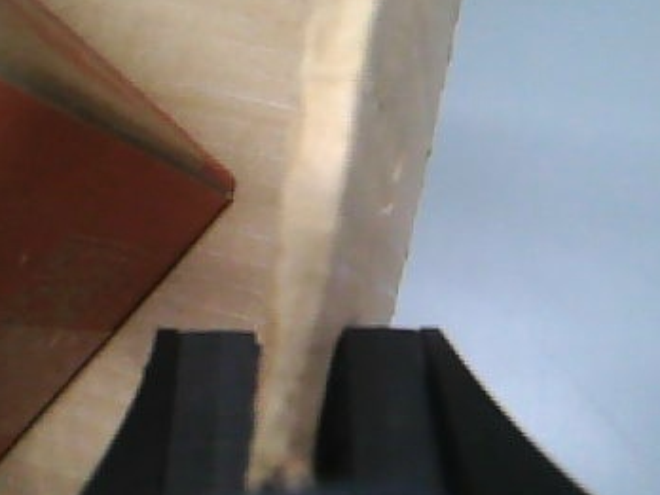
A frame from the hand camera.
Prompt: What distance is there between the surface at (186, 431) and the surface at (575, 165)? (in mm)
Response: The distance is about 1043 mm.

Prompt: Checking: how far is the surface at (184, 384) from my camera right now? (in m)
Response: Roughly 0.102 m.

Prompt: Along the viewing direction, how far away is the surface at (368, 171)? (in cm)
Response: It's about 12.5 cm away.

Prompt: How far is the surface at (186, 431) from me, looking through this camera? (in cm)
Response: Depth: 9.6 cm.

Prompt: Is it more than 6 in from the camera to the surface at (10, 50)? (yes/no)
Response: Yes.

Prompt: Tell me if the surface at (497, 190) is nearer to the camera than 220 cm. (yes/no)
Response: Yes.

